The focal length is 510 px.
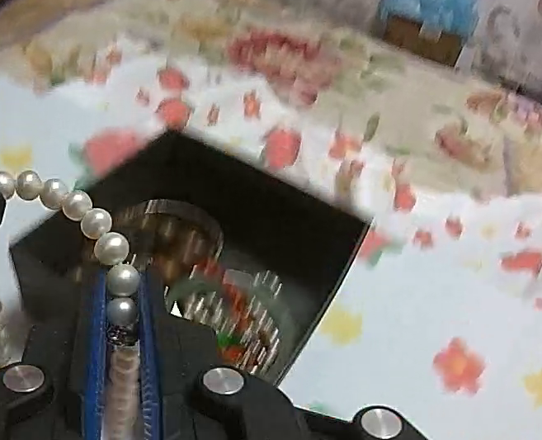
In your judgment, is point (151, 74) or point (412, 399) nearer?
point (412, 399)

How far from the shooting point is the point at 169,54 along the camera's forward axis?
101.0 centimetres

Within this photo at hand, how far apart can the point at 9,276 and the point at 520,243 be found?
2.511 ft

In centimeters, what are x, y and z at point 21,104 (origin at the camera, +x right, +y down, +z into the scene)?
(-19.9, -9.2, 36.6)

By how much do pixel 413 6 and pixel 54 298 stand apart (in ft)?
6.23

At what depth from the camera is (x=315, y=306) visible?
0.932 feet

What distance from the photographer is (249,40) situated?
3.887 feet

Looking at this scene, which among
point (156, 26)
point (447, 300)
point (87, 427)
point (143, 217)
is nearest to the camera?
point (87, 427)

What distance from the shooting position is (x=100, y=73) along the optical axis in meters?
0.80

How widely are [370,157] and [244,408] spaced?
2.663ft

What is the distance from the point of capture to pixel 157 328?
99 millimetres

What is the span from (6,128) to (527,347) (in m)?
0.40

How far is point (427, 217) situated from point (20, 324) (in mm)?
664

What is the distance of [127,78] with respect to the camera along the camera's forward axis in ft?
2.77

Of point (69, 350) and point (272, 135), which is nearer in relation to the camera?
point (69, 350)

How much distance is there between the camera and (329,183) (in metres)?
0.78

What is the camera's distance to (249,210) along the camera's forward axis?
289 mm

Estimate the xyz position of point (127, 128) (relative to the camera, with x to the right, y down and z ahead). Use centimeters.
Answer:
(-10.8, -6.9, 37.0)

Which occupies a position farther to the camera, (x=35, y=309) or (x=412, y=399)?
(x=412, y=399)

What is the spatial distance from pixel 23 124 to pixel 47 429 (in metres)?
0.34

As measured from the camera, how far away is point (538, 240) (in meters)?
0.78

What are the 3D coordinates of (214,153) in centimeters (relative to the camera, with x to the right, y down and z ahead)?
(-3.2, -3.7, 28.2)

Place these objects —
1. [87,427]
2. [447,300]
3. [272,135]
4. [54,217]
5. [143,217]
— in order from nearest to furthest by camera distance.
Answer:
[87,427]
[54,217]
[143,217]
[447,300]
[272,135]
